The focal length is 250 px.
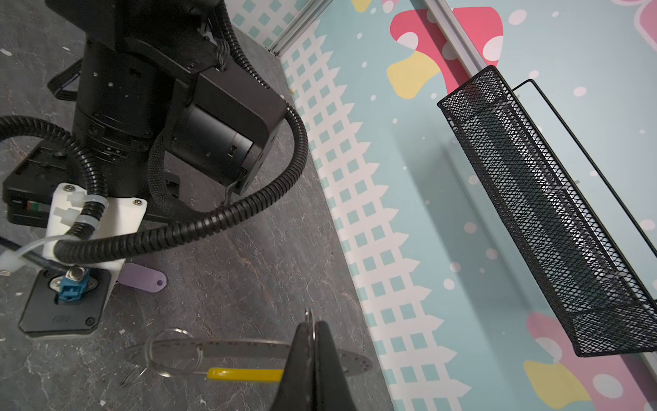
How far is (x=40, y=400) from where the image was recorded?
184mm

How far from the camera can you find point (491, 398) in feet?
1.661

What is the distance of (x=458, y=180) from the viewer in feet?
1.813

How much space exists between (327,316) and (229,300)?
221 millimetres

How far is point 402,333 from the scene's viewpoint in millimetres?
598

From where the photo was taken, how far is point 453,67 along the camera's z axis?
0.566 meters

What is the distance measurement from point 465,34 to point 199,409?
72.7 cm

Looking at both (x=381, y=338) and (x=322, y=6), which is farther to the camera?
(x=322, y=6)

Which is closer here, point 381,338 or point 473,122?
point 473,122

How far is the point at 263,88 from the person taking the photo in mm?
157

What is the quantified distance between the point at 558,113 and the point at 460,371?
1.601 ft

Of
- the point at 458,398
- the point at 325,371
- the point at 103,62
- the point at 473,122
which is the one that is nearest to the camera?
the point at 325,371

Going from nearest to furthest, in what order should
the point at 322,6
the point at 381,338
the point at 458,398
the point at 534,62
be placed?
1. the point at 534,62
2. the point at 458,398
3. the point at 381,338
4. the point at 322,6

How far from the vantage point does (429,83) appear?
1.939 ft

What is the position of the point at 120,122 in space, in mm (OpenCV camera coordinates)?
(-126, -47, 140)

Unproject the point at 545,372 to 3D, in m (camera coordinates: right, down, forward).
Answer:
(0.378, 0.274, 0.468)

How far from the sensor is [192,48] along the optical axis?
133 mm

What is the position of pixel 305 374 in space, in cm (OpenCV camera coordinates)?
(-0.7, 4.4, 7.0)

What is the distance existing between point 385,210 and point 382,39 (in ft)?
1.376

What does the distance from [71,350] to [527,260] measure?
522mm

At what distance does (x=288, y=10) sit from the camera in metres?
0.740

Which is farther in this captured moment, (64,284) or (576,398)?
(576,398)

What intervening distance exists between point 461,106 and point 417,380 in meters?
0.539
